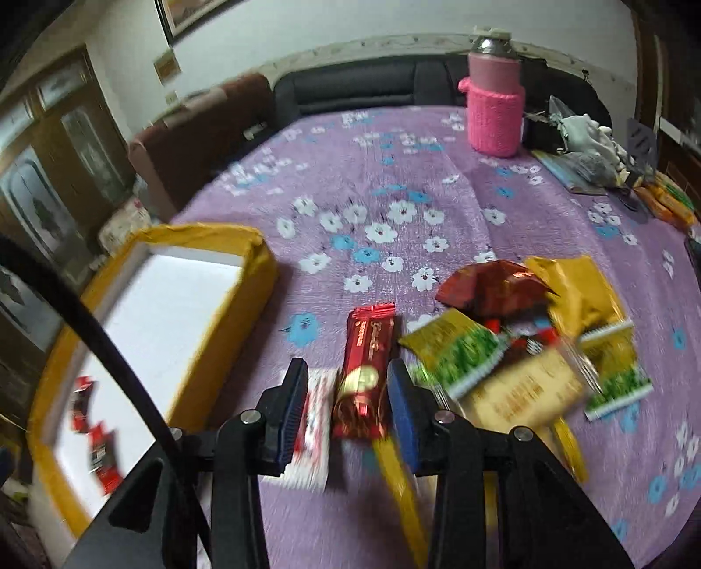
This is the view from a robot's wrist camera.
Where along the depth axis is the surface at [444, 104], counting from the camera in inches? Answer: 36.4
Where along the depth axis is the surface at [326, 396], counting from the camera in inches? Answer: 5.4
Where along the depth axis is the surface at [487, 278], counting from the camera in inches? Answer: 5.4
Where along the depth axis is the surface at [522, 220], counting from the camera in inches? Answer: 7.9
